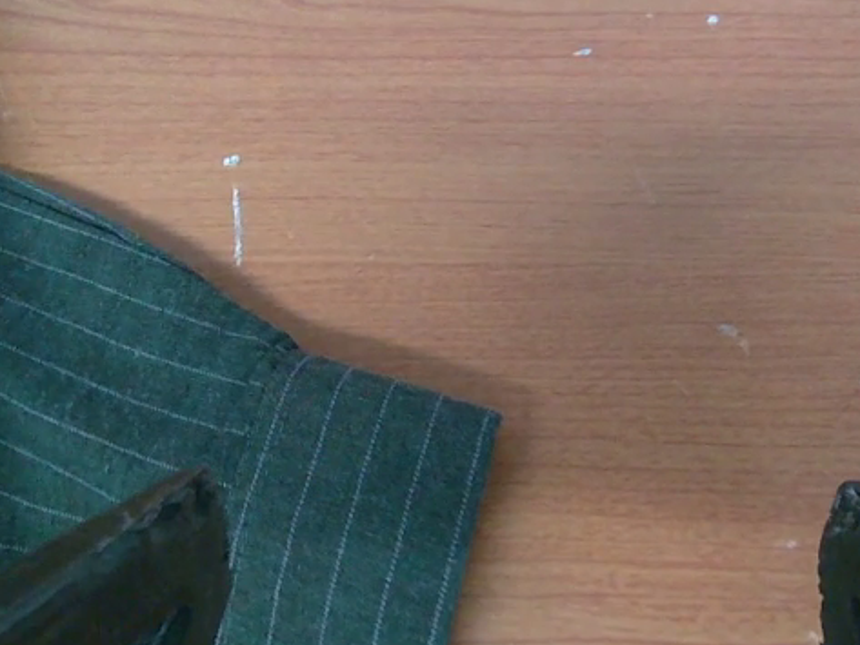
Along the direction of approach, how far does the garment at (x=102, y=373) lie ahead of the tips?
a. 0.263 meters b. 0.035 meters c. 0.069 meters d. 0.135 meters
c
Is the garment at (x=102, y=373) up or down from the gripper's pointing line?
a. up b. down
b
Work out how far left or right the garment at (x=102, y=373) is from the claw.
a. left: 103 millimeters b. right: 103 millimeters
a
